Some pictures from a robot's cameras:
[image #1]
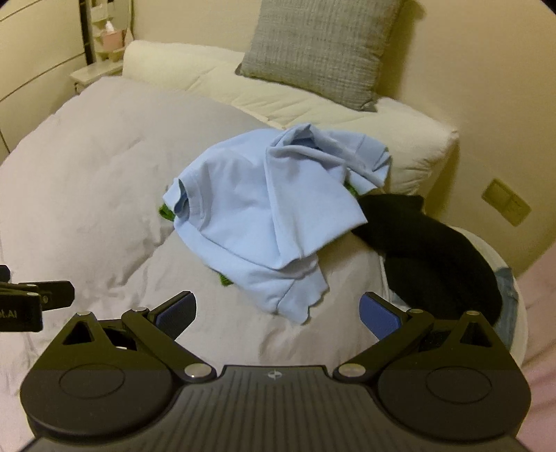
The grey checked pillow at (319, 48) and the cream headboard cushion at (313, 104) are 149 mm apart.
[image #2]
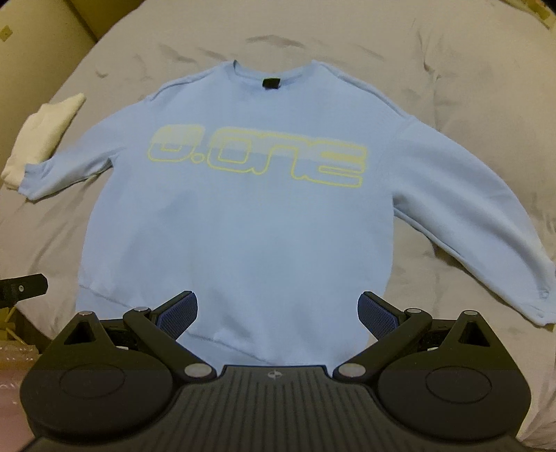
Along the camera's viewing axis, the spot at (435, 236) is 301 mm out.
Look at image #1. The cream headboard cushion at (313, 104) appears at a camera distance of 575 mm.
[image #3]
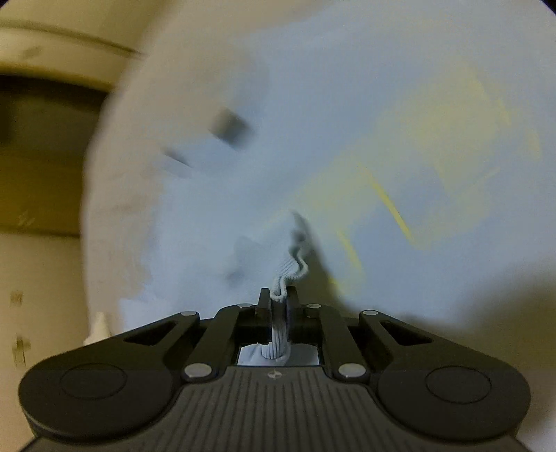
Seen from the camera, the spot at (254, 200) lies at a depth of 206 mm.
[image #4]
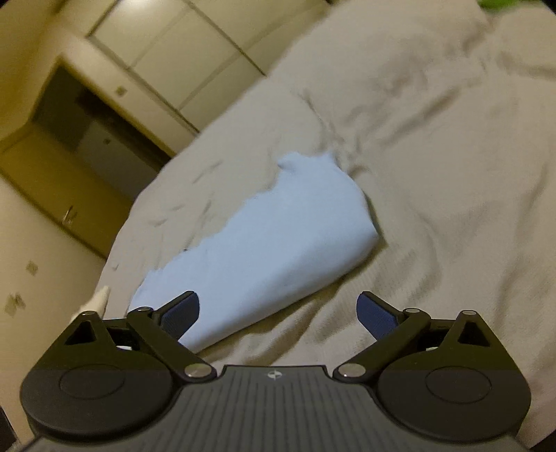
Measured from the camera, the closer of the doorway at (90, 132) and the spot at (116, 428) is the spot at (116, 428).
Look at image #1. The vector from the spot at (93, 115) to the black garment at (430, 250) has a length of 1032 mm.
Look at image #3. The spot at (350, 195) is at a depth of 150 mm.
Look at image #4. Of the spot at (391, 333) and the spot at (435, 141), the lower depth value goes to the spot at (391, 333).
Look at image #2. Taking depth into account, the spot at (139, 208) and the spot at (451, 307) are 473 mm apart.
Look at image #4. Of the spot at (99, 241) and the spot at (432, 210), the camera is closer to the spot at (432, 210).
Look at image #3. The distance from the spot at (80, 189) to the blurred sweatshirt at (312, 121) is 1948 mm.
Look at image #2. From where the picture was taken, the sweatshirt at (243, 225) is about 331 mm away.
